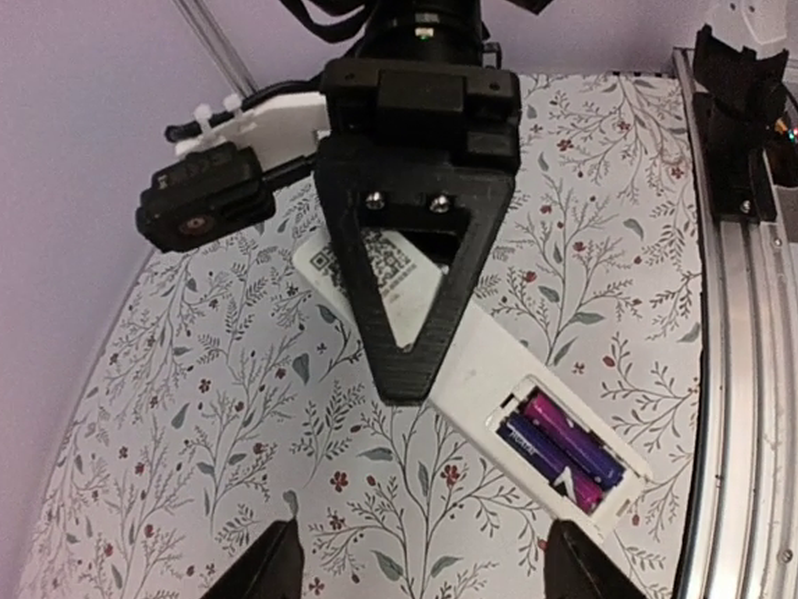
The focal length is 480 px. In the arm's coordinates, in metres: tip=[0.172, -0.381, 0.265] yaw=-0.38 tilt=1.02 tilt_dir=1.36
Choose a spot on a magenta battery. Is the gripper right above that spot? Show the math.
Magenta battery: at (542, 410)
Where the gripper would land: (520, 560)
Error right in the image ≈ 0.027 m
Error up in the image ≈ 0.046 m
Image right, in the arm's axes = (cos(yaw), sin(yaw)) = (cos(-0.38), sin(-0.38)) = (0.929, -0.371)
Image up, in the arm's axes = (-sin(yaw), cos(yaw)) = (0.371, 0.929)
Move = error right × image right + error up × image up = 0.027 × (0.929, -0.371) + 0.046 × (0.371, 0.929) = (0.042, 0.033) m
Target = tip + move = (0.172, -0.381) + (0.042, 0.033) = (0.214, -0.348) m
Distance to move = √(0.042² + 0.033²) = 0.053 m
Lined up (within 0.02 m)? 0.053 ≥ 0.02, so no
